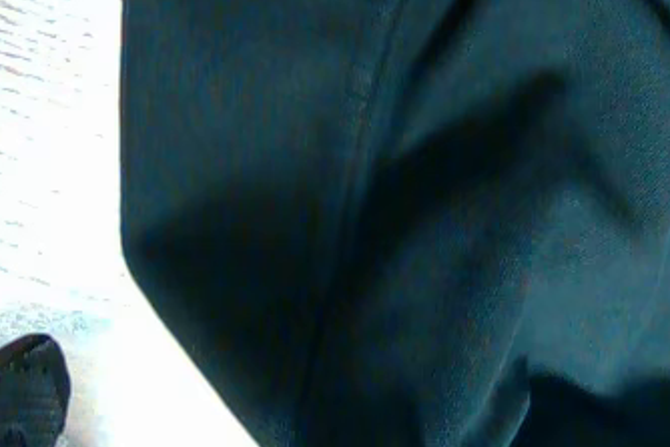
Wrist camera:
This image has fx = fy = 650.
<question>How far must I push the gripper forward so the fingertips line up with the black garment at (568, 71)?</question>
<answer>about 0.103 metres</answer>
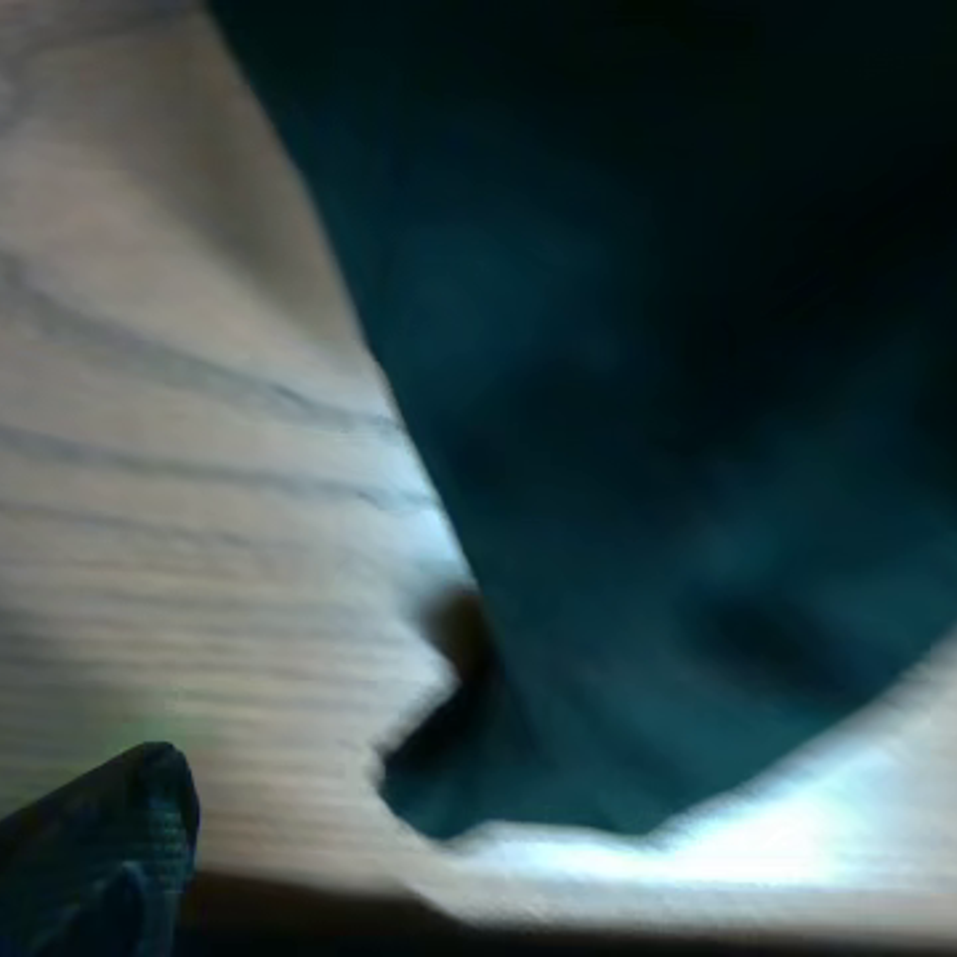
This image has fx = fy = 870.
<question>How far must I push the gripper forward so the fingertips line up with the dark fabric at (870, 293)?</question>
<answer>about 0.047 metres</answer>
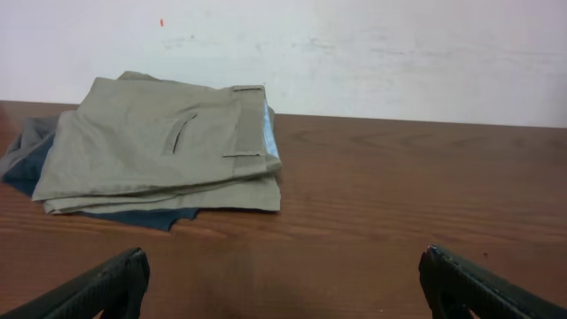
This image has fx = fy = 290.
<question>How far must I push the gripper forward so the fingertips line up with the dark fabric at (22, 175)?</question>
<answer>about 0.243 metres</answer>
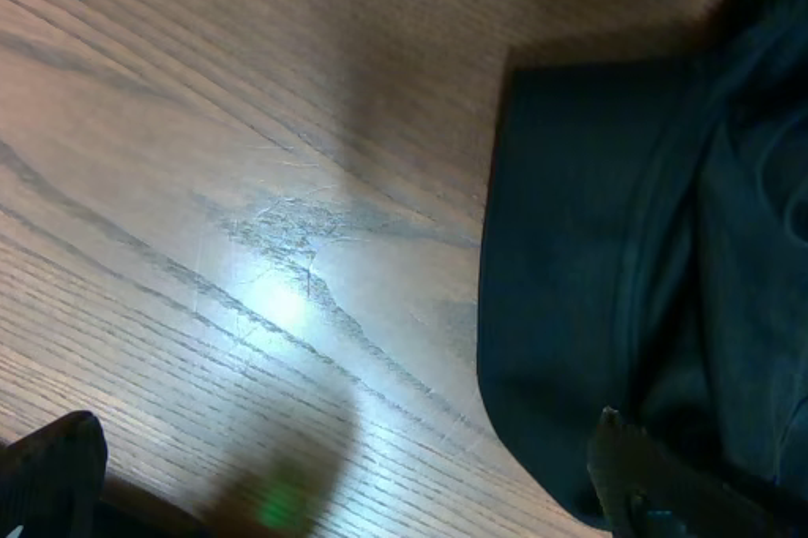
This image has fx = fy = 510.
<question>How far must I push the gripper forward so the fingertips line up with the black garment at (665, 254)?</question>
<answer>about 0.128 metres</answer>
